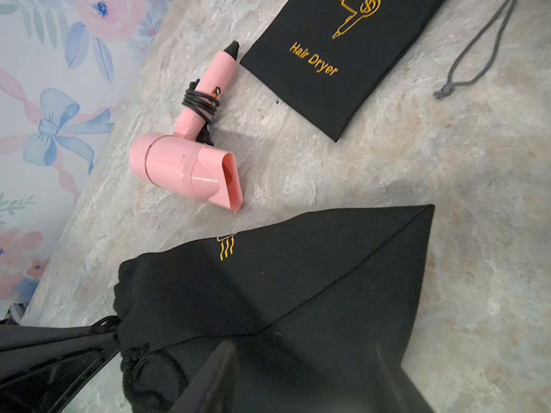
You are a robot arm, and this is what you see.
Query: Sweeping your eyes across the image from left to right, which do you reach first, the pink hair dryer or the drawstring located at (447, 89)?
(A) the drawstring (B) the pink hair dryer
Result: B
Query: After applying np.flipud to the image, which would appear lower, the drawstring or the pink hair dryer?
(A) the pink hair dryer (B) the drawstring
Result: B
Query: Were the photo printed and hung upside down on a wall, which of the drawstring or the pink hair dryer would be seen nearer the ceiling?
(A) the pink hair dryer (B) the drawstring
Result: A
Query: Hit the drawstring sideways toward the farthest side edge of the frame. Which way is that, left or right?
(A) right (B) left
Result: B
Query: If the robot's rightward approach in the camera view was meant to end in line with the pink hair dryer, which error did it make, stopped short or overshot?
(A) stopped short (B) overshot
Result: B
